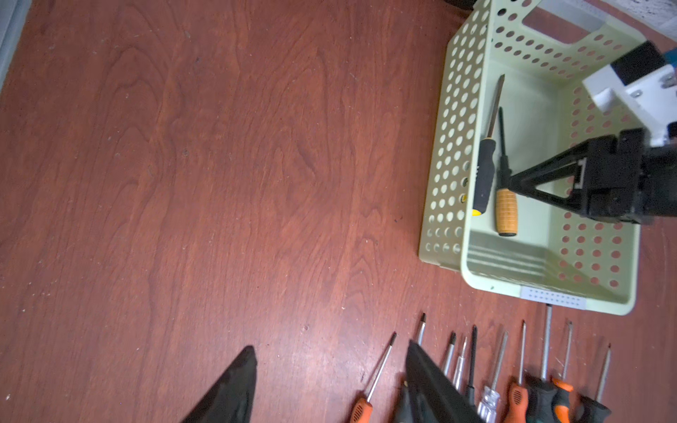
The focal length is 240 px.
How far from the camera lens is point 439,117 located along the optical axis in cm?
29.6

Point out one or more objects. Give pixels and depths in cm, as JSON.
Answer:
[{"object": "bin", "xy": [450, 147], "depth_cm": 26.4}]

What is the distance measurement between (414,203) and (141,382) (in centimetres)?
32.9

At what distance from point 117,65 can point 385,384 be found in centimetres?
42.3

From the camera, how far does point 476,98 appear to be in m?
0.232

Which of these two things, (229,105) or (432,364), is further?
(229,105)

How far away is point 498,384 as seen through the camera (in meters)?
0.298

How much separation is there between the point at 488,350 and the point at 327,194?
0.274 m

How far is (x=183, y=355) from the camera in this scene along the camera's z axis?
231 millimetres

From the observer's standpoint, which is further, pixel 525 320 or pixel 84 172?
pixel 525 320

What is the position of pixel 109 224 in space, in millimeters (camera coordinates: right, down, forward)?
(-215, 9, 226)

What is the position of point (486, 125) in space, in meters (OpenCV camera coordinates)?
(0.204, -0.111, 0.317)

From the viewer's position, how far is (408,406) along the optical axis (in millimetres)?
261

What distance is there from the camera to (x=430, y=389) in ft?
0.234

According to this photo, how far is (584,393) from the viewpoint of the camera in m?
0.324

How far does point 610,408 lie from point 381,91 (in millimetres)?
518

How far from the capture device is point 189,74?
249 mm

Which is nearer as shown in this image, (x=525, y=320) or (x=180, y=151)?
(x=180, y=151)
